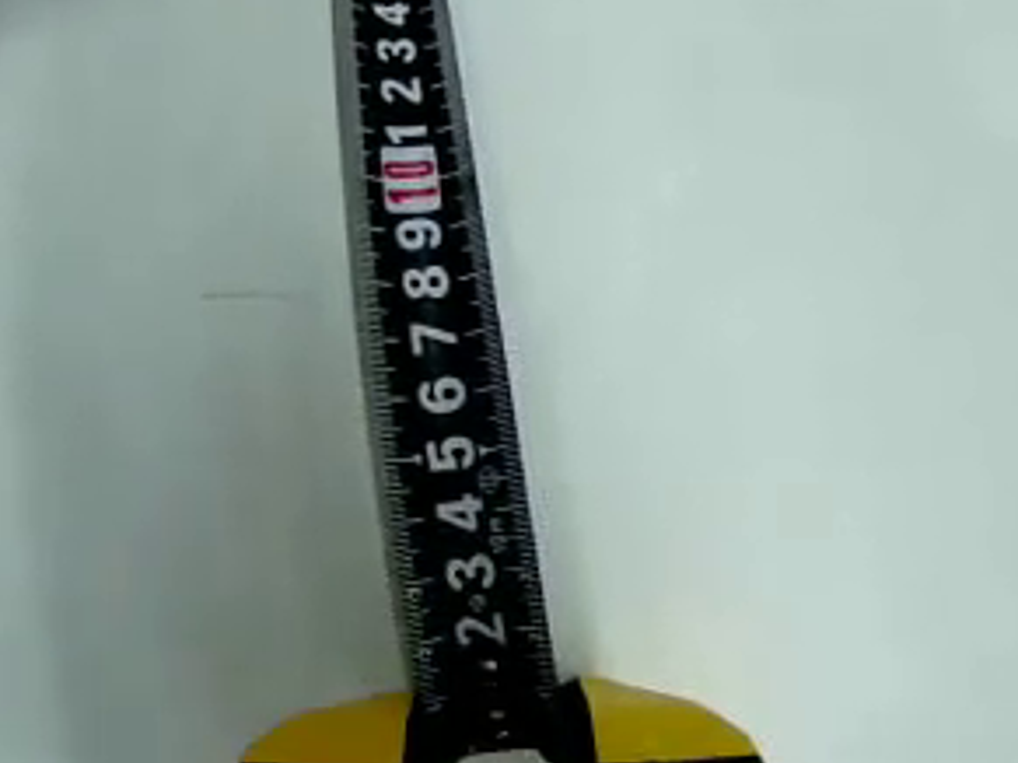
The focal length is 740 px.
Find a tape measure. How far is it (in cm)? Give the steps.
Position in the image: (439, 393)
Edges: (353, 276), (488, 255)
Apparent span = √((488 - 353)² + (276 - 255)²) = 137 px
True span ≈ 2.5 cm
Distance from the camera = focal length · true span / apparent span = 740 · 2.5 / 137 = 13.5 cm
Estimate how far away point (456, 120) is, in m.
0.14
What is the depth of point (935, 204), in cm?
13.9
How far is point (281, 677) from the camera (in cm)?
12.8
